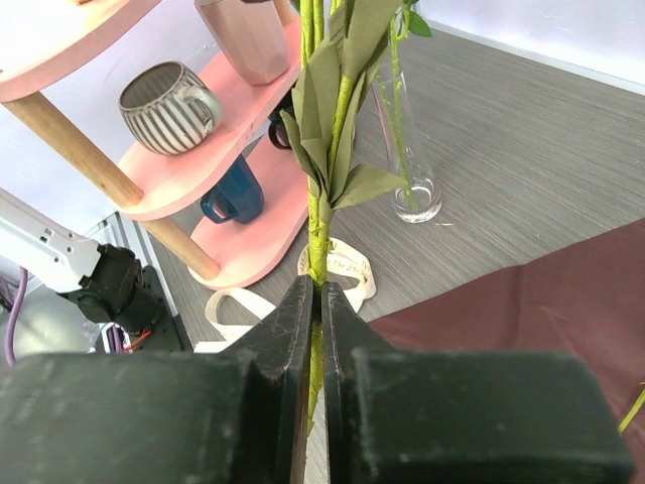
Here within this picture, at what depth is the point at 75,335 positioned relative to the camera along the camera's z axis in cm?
64.6

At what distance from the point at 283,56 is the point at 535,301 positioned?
41.2 cm

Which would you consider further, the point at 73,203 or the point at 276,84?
the point at 73,203

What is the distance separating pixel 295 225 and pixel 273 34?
0.819 feet

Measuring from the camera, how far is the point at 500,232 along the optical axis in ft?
1.601

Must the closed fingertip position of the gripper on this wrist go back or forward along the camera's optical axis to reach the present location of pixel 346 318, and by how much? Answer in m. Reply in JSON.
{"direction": "back", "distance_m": 0.048}

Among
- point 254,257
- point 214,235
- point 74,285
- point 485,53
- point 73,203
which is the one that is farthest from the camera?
point 73,203

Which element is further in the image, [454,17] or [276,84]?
[454,17]

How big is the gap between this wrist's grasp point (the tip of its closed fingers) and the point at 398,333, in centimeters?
33.2

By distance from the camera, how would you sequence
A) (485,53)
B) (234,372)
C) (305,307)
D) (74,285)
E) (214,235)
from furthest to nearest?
(485,53)
(214,235)
(74,285)
(305,307)
(234,372)

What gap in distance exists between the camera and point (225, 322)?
1.809 ft

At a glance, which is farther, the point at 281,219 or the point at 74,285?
the point at 281,219

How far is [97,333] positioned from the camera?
2.063 feet

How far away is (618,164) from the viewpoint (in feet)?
1.594

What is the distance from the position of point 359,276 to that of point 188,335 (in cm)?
25.8

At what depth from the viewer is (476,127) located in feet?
1.989

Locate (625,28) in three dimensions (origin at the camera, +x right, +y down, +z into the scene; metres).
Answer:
(0.413, -0.292, 0.537)

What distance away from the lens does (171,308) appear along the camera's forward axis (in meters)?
0.601

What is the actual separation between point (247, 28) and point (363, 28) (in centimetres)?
38.1

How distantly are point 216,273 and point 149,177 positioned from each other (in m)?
0.167

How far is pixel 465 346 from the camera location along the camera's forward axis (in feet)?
1.382

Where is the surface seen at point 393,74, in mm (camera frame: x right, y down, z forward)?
(71, -170, 399)

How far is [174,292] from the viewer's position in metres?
0.619

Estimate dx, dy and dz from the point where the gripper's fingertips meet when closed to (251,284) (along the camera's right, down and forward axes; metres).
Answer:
(-0.101, 0.044, 0.418)

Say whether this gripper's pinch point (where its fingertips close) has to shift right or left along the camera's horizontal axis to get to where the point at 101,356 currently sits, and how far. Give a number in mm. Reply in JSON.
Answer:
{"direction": "left", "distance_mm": 17}

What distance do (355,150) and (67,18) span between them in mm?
427

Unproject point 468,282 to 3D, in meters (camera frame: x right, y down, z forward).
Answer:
(0.169, 0.048, 0.462)
